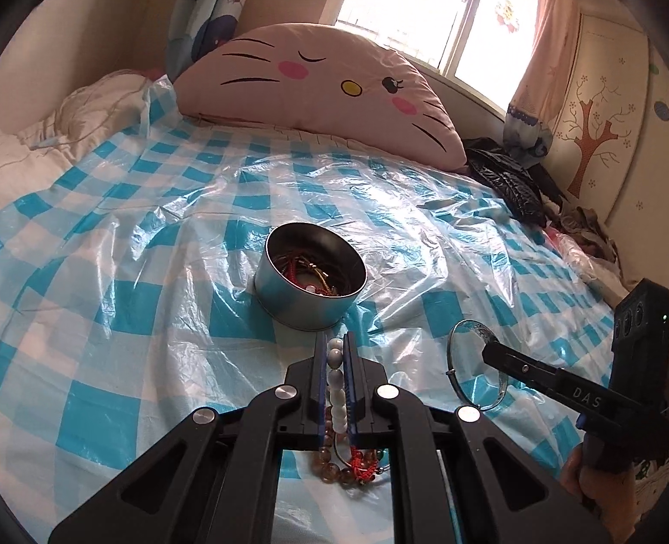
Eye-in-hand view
Pixel x=229, y=103 vs pixel x=292, y=178: is the first one farther from the camera?
A) No B) Yes
Answer:
B
Which is further off, pixel x=215, y=90 or pixel x=172, y=386?
A) pixel x=172, y=386 B) pixel x=215, y=90
Answer:
B
What's the as-the-crow-flies distance from pixel x=215, y=90 to pixel x=294, y=134?
A) 0.18 m B) 0.29 m
Answer:
B
